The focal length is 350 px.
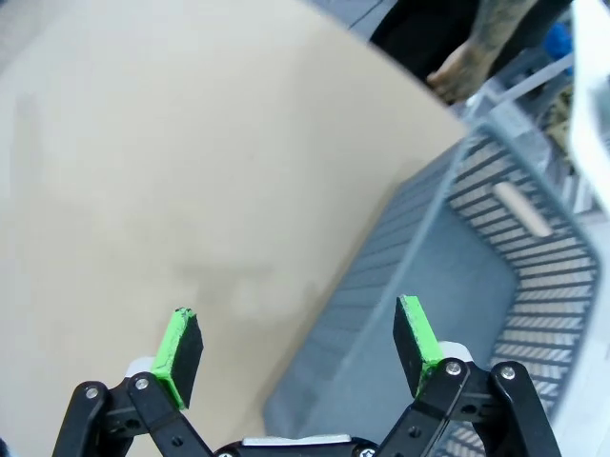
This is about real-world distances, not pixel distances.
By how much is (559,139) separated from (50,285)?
2337 mm

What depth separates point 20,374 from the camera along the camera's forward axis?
0.737 feet

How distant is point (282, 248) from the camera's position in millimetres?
307

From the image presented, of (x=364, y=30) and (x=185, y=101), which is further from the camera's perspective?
(x=364, y=30)

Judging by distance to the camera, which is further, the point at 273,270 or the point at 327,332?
the point at 273,270

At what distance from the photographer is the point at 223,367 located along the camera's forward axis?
0.278 meters

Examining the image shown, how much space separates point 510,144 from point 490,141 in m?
0.017

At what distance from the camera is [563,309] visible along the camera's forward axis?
0.932 feet

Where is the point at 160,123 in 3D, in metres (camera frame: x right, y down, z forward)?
(-0.135, -0.107, 0.294)

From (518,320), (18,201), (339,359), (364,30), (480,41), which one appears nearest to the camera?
(339,359)

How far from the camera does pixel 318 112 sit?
33.6 centimetres

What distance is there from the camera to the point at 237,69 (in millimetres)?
321

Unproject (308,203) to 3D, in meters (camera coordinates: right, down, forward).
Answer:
(0.003, -0.032, 0.319)

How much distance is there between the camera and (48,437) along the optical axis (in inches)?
8.69

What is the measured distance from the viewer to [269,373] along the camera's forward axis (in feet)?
0.942

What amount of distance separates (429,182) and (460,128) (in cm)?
18.7

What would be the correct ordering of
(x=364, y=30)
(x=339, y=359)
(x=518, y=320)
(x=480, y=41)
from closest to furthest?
(x=339, y=359) → (x=518, y=320) → (x=480, y=41) → (x=364, y=30)

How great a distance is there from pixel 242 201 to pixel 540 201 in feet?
0.898

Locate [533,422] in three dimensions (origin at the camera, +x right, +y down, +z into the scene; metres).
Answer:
(0.058, 0.047, 0.066)

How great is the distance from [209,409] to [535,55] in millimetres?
1955

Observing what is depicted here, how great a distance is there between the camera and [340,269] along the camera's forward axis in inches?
12.52

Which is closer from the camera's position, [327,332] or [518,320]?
[327,332]

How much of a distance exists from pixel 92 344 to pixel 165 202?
0.142 metres
